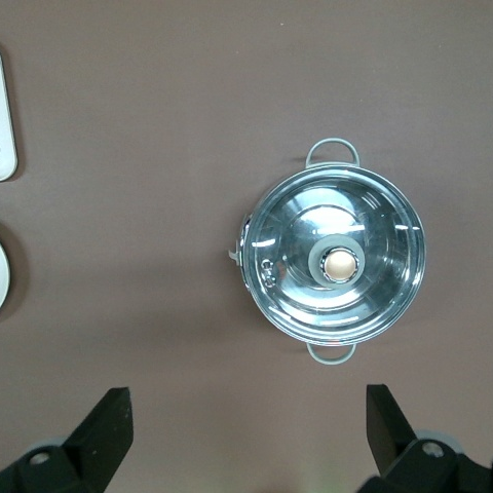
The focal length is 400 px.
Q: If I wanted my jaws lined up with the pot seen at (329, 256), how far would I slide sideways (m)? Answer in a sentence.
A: It comes to 0.077 meters to the right.
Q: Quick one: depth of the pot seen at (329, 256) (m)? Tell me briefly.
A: Around 0.472 meters.
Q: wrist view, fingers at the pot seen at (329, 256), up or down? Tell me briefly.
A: In the picture, up.
